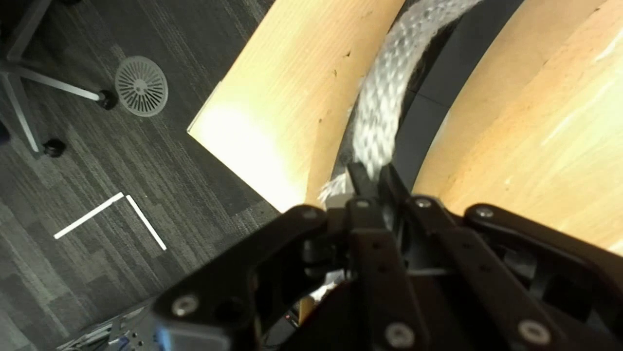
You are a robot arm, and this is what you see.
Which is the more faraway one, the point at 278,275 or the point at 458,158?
The point at 458,158
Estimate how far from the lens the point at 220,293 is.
3.4 inches
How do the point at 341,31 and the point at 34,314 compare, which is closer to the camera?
The point at 341,31
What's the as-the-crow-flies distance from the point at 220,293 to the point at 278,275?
0.9 inches
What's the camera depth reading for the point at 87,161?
61.6 inches
